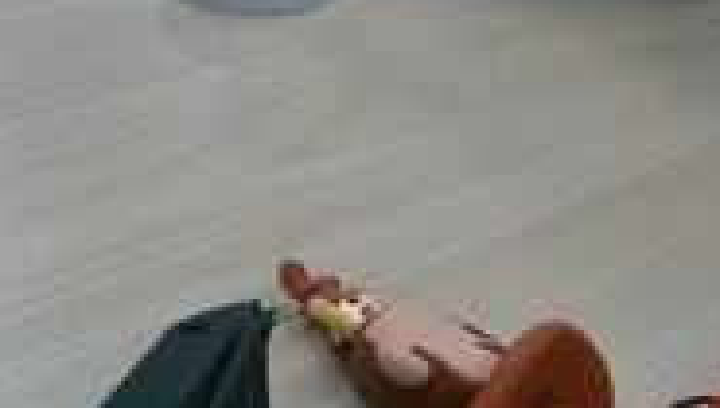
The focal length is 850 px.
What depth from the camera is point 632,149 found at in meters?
0.24

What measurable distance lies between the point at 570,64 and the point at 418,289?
128 millimetres

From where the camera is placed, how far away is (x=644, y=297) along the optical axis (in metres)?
0.19

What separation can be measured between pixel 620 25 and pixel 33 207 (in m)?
0.21

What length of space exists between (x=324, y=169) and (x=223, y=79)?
0.05 m

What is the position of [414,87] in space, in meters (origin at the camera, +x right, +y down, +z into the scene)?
(0.017, -0.035, 0.259)

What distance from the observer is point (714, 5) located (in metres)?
0.34

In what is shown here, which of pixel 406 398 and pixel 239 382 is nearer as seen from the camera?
pixel 239 382

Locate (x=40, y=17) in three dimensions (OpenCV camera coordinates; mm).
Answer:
(-95, -55, 272)

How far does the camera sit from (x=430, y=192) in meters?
0.22

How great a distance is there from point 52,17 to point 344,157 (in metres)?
0.11

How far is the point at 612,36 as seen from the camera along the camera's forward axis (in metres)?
0.30

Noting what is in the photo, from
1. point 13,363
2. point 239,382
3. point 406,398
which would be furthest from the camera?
point 13,363

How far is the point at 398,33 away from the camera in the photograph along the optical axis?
288 mm

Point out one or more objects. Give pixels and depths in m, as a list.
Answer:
- cowboy keychain (457, 390): 0.134 m

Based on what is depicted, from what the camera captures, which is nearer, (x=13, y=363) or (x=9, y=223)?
(x=13, y=363)

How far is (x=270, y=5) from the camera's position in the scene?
286 mm

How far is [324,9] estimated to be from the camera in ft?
0.97
